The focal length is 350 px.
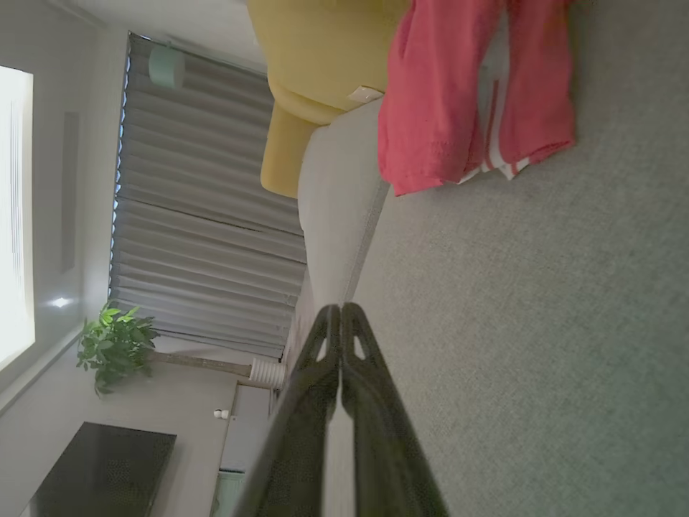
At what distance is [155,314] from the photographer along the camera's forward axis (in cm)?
401.2

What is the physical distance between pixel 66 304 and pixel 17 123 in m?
1.890

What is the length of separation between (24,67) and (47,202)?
1.047 metres

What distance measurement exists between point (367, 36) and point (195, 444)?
125.52 inches

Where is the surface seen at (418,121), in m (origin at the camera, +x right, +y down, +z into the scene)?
(0.049, -0.090, 0.241)

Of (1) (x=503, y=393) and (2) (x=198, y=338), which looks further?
(2) (x=198, y=338)

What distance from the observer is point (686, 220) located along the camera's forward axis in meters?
0.120

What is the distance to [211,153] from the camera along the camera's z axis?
3614 mm

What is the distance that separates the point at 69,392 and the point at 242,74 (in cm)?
328.2

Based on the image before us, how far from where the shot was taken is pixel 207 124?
353.9 centimetres

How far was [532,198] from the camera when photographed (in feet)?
0.609

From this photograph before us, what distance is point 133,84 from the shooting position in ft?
10.985

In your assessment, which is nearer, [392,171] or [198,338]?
[392,171]

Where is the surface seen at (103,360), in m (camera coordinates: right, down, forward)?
(-2.181, 0.922, 3.052)

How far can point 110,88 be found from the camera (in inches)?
128.32

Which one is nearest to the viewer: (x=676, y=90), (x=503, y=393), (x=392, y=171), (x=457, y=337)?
(x=676, y=90)

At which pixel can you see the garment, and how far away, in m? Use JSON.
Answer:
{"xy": [451, 100], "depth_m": 0.180}

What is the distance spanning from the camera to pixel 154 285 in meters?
3.911
